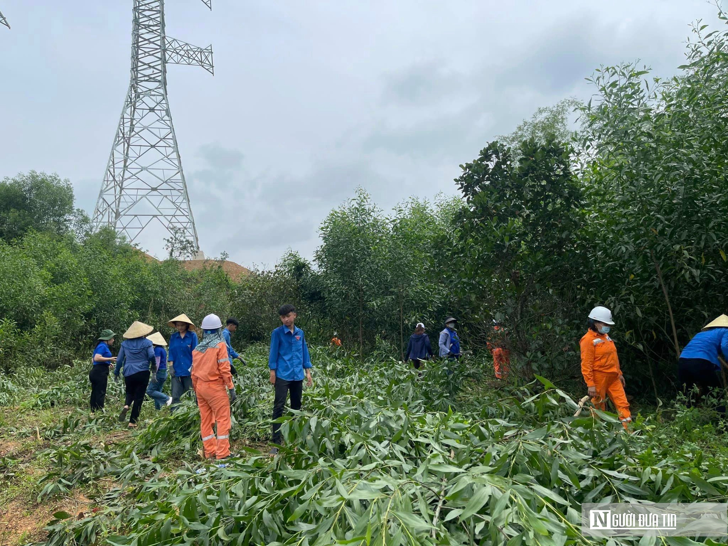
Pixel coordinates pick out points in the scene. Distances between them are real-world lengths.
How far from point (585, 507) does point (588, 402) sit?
11.5 ft

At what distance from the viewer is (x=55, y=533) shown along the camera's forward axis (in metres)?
4.16

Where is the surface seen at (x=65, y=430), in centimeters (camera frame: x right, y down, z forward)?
(-427, 226, 769)

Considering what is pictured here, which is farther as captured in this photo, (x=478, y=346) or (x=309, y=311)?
(x=309, y=311)

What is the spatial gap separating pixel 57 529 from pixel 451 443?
307 cm

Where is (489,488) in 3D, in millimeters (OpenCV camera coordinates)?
(625, 1070, 2672)

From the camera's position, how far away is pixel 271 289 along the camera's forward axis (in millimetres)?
18047

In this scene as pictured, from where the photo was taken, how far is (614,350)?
6.27m

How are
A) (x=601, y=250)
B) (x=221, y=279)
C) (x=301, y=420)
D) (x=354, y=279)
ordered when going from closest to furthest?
1. (x=301, y=420)
2. (x=601, y=250)
3. (x=354, y=279)
4. (x=221, y=279)

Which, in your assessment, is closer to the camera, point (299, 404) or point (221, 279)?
point (299, 404)

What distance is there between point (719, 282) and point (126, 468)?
24.5 feet

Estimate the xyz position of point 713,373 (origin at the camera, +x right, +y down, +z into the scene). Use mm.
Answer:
(4195, 1206, 6445)

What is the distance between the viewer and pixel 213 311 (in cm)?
1950

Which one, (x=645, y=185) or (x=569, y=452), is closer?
(x=569, y=452)

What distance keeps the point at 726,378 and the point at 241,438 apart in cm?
637

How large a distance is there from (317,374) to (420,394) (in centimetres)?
315

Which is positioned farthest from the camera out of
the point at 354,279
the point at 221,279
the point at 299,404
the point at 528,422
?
the point at 221,279

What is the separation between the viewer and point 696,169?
6.71m

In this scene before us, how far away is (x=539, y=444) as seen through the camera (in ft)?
11.7

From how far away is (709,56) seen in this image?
23.7 feet

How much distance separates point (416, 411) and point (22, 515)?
12.9 feet

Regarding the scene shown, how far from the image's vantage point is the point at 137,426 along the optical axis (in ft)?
26.1

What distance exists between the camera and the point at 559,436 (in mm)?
3801
